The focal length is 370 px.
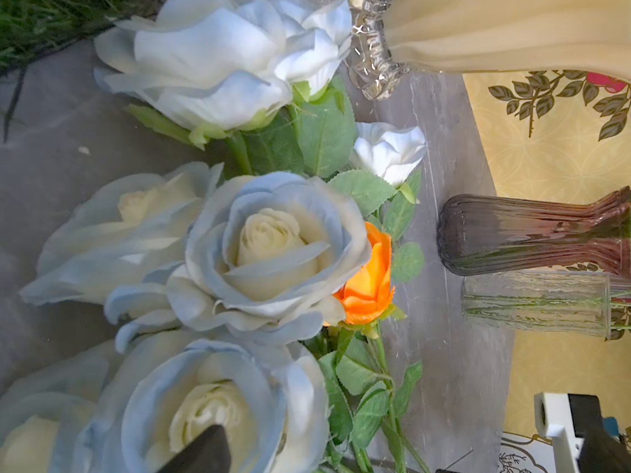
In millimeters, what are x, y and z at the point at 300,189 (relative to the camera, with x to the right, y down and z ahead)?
(-5, -19, 167)

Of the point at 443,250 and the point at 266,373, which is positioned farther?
the point at 443,250

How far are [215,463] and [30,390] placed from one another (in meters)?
0.106

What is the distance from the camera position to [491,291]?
0.494 meters

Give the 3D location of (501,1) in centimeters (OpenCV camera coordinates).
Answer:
(12.3, -14.7, 22.4)

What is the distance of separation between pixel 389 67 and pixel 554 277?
34.1 cm

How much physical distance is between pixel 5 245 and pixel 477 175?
1.935 ft

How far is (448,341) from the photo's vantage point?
1.577 ft

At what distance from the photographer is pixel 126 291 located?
14.7 cm

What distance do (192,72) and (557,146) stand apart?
65.5 cm

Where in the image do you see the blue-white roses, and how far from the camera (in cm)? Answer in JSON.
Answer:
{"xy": [269, 255], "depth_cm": 15.7}

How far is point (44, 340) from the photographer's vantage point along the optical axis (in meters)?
0.173

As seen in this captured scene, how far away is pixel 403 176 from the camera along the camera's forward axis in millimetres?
292

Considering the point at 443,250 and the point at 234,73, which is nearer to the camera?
the point at 234,73

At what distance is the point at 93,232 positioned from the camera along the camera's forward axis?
16.6cm

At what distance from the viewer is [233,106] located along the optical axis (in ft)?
0.521

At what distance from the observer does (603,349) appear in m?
0.699

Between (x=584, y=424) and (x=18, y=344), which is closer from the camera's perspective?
(x=18, y=344)
